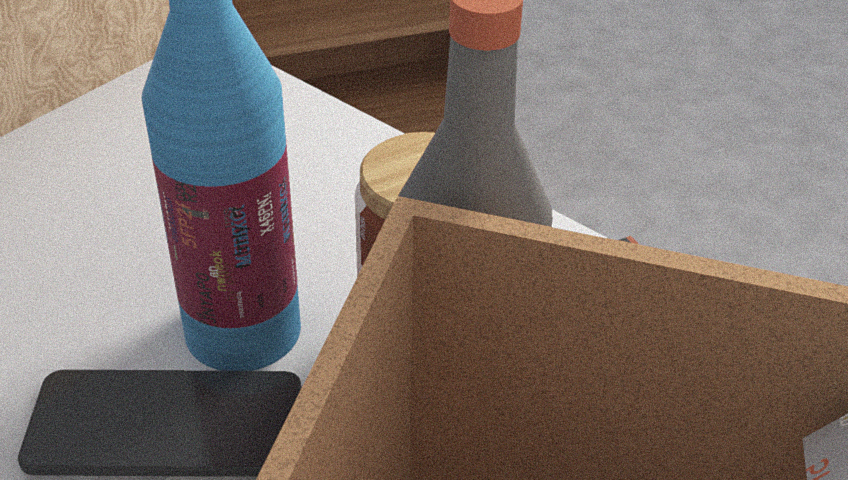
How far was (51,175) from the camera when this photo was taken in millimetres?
841

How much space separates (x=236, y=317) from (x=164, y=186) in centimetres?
9.7

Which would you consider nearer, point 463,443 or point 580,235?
point 580,235

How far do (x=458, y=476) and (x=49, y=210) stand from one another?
15.83 inches

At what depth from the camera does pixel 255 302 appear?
0.658 m

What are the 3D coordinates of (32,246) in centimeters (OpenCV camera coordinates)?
(-27.8, 0.5, 77.9)

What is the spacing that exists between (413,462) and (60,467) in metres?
0.207

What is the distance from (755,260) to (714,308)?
5.129 feet

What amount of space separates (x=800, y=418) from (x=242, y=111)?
1.024 ft

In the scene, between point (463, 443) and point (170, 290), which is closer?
point (463, 443)

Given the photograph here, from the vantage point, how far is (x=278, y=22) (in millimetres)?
1681

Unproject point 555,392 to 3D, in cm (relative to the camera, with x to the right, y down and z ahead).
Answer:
(6.2, 7.2, 51.5)

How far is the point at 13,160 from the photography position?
2.801 ft

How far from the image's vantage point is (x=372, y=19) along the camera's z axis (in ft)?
5.555

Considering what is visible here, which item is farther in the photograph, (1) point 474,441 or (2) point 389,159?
(2) point 389,159

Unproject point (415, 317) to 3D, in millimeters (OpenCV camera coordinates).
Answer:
(-4, 36, 510)

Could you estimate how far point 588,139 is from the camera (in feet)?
7.254

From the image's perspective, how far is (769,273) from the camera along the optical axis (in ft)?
1.462

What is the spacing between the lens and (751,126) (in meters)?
2.256

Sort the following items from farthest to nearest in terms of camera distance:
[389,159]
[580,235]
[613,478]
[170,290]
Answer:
[170,290], [389,159], [613,478], [580,235]

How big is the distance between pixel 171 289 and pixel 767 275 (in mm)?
436

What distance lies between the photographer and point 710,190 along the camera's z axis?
2094mm

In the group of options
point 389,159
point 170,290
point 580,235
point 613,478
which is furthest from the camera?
point 170,290
